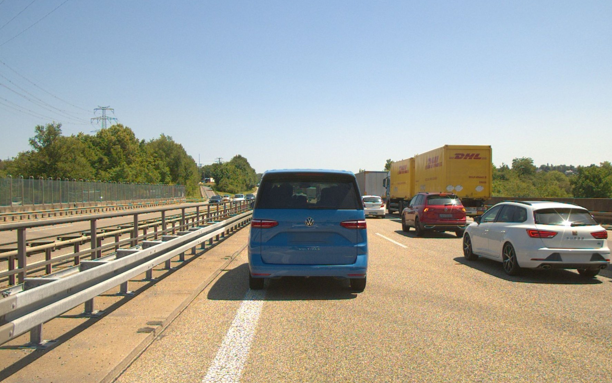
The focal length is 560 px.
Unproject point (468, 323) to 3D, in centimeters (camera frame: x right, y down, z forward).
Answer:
(196, 152, 672)

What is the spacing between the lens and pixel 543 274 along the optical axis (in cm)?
1047

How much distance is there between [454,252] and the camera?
1525cm

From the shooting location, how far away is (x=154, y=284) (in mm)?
8834

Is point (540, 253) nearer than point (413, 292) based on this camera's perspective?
No

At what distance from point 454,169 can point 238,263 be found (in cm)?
1956

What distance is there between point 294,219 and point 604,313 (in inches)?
173

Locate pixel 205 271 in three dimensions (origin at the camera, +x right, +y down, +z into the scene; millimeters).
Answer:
(-1870, 1419, 10426)

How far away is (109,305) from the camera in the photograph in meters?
7.15

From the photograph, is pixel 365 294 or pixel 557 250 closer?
pixel 365 294

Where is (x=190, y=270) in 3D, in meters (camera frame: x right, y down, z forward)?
(-2.17, 1.42, 10.52)

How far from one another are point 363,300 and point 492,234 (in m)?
5.01

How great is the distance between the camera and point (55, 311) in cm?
474

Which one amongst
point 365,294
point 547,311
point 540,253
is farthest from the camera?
point 540,253

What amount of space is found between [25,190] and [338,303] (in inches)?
1928

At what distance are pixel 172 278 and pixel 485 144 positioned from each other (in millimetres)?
23321

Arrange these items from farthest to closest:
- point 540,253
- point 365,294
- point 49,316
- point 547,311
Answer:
point 540,253 > point 365,294 > point 547,311 > point 49,316

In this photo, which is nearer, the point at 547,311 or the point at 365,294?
the point at 547,311

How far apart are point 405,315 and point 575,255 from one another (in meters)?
4.60

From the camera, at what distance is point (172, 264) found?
426 inches

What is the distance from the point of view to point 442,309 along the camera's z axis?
7.48 metres

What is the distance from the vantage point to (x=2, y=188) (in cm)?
4581

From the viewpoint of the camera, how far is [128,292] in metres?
7.96
